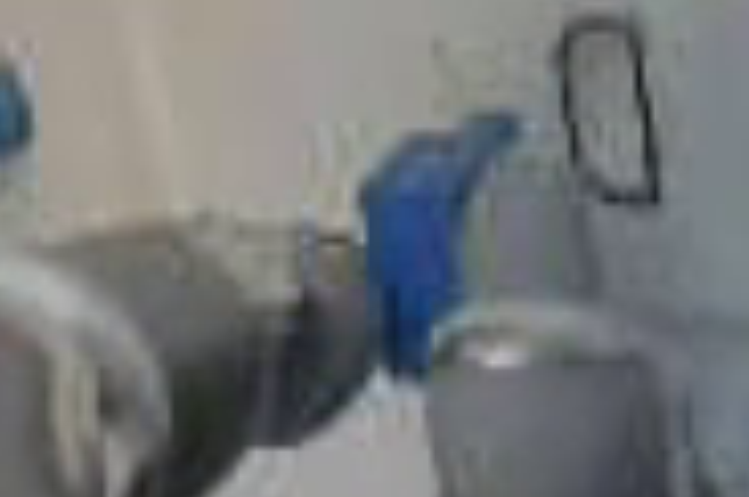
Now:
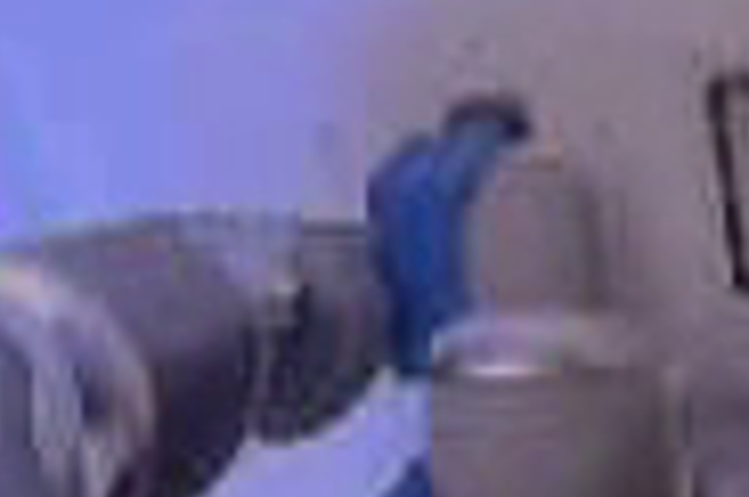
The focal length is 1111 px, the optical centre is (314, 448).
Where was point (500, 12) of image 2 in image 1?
out of view
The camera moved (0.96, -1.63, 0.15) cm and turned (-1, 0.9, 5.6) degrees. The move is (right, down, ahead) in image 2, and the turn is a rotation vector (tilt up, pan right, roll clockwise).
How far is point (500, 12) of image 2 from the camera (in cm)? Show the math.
In image 1: out of view, so can't triangulate
Estimated depth: about 13.7 cm
